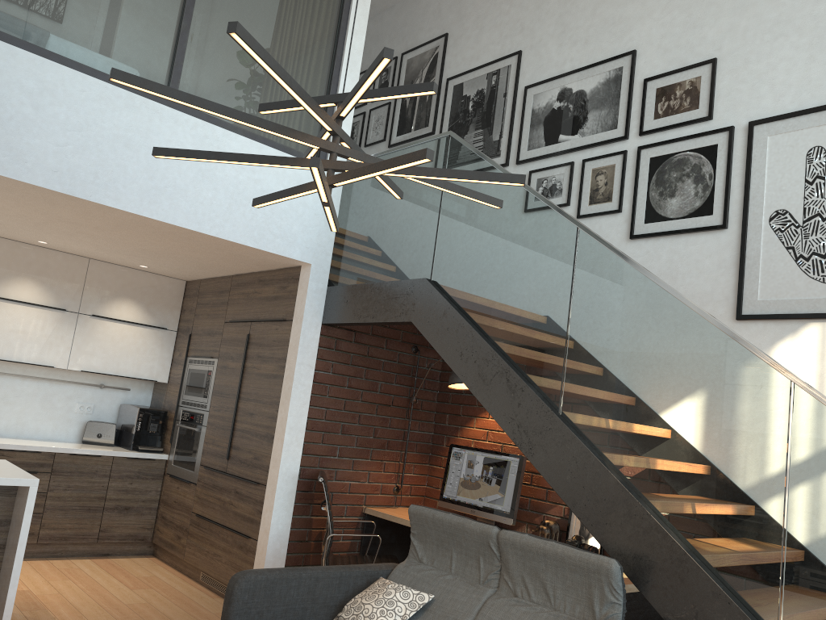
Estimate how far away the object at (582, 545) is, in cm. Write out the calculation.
Opposite edges: (566, 540), (598, 553)
Physical size ≈ 20.9 cm
Size in pixels = sqrt((598 - 566)^2 + (553 - 540)^2) = 35 px
Focal length ≈ 720 px
Depth = focal length * physical size / size in pixels = 720 * 20.9 / 35 = 429.9 cm
